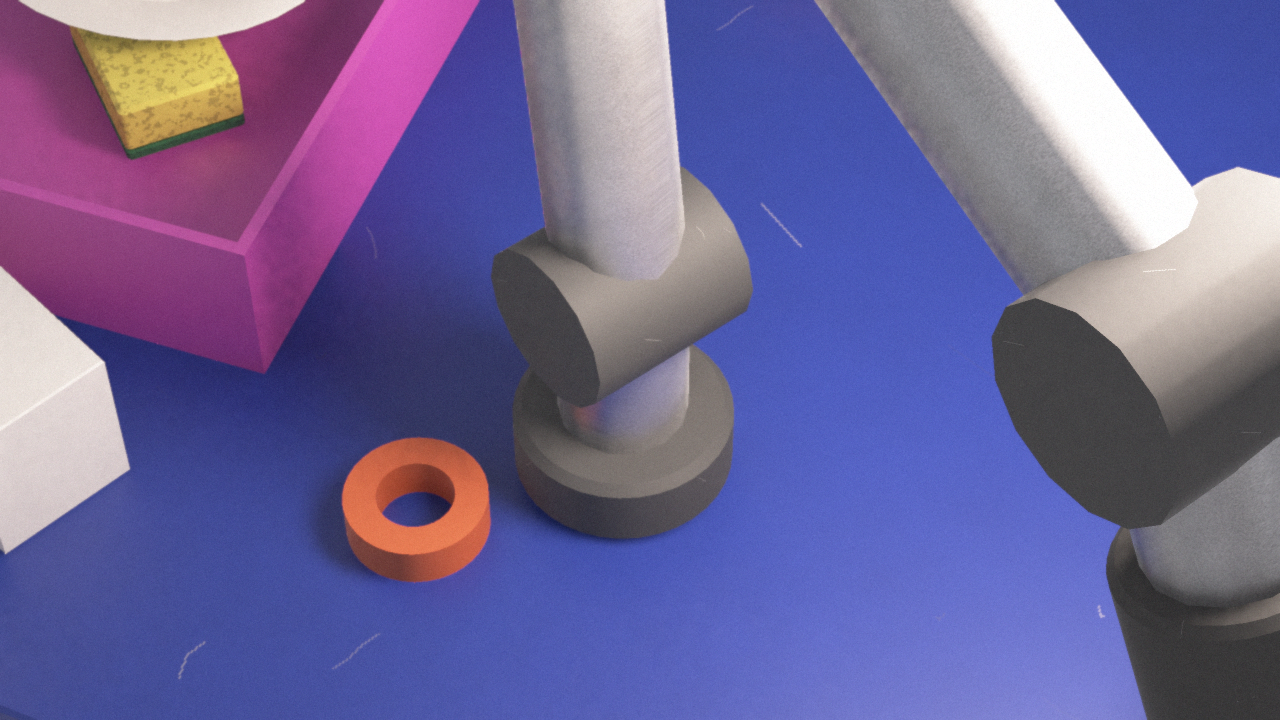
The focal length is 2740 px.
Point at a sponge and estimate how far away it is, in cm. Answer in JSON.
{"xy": [161, 88], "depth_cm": 122.8}
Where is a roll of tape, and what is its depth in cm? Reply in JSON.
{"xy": [422, 543], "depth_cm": 108.5}
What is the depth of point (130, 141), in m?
1.23
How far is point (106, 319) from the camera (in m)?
1.18
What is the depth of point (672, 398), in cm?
108.1
